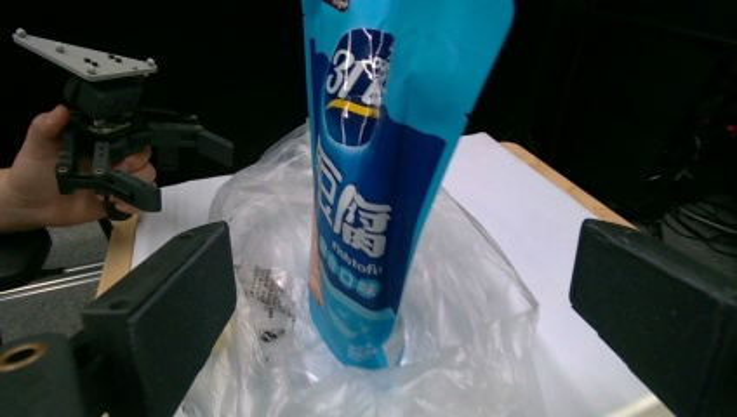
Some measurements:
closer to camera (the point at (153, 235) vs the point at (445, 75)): The point at (445, 75)
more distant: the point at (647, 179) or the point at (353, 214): The point at (647, 179)
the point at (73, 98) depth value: 307 mm
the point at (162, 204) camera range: 440 mm
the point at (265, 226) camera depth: 387 mm
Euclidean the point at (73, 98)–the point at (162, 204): 159 mm
